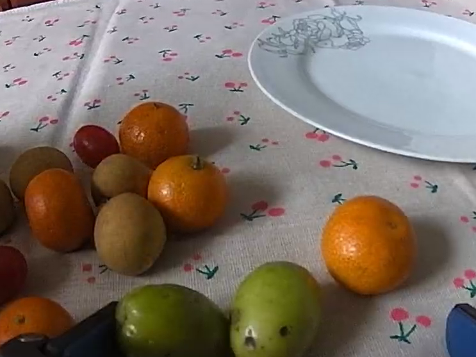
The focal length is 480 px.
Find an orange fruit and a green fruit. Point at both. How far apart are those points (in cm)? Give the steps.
Orange fruit: pixel (369, 246), depth ≈ 15.4 cm
Green fruit: pixel (277, 304), depth ≈ 13.6 cm
Difference in the image plane ≈ 3.3 cm
Depth difference = 15.4 - 13.6 = 1.8 cm
Total distance = √(difference in the image plane² + depth difference²) = √(3.3² + 1.8²) = 3.8 cm
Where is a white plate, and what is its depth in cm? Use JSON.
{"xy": [401, 81], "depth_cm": 28.5}
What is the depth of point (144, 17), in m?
0.37
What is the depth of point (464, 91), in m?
0.28
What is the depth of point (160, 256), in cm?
17.9
